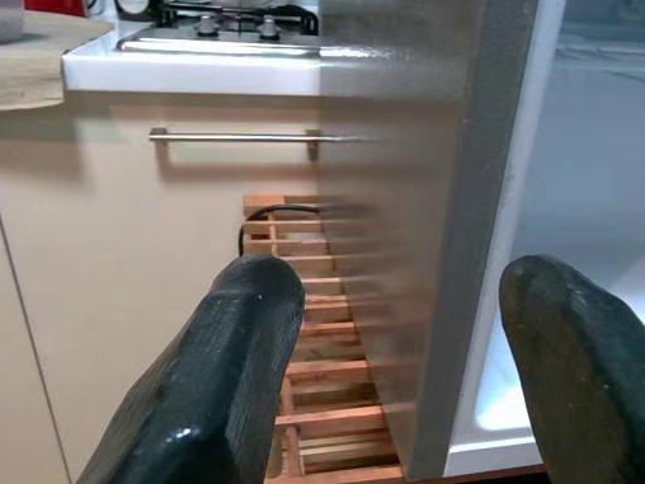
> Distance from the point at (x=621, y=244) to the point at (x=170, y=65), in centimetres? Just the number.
49.7
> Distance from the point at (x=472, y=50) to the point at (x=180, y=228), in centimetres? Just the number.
52.5
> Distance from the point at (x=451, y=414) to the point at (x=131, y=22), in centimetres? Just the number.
89.3
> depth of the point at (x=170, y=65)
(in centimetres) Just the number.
55.7
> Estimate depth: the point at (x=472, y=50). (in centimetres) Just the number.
18.3
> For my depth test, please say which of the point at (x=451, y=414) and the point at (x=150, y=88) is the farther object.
point at (x=150, y=88)
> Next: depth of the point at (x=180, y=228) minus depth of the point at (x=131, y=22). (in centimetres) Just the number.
-25.7
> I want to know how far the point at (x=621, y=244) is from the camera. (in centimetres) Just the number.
47.1
